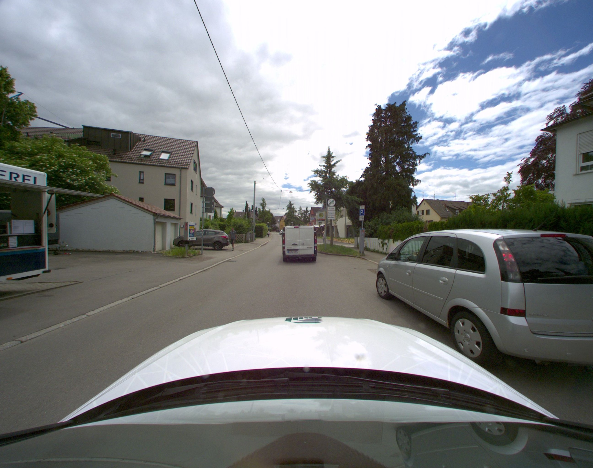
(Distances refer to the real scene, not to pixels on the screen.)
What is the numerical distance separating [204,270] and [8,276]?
5.04 metres

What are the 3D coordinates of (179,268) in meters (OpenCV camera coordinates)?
(-5.05, 1.46, 9.24)

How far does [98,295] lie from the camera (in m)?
5.22

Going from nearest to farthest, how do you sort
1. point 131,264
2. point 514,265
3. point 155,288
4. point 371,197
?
point 514,265 < point 155,288 < point 131,264 < point 371,197

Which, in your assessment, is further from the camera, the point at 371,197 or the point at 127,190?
the point at 127,190

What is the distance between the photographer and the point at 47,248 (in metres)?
5.42

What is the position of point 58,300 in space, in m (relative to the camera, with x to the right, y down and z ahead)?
(-5.19, 1.44, 4.76)

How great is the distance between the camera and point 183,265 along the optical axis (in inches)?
395

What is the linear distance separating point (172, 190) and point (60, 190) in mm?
22335

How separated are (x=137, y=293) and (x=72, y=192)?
8.61 feet

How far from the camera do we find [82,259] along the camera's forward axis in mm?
10295

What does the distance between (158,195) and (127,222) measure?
1221 cm

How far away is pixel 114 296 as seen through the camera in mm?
5309

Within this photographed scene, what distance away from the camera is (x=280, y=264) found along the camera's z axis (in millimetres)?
10855

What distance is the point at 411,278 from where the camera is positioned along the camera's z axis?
155 inches

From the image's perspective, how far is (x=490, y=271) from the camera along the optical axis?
2435mm

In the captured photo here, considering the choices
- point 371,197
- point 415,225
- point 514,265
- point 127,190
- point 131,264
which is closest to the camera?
point 514,265

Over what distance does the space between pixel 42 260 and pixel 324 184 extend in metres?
15.5

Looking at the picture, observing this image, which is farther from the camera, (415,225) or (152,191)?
(152,191)

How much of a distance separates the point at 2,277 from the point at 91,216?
1032cm

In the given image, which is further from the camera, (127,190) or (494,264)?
(127,190)

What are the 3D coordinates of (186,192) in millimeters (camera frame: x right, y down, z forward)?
(-12769, -4456, 24895)

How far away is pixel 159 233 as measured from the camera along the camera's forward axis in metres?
15.8
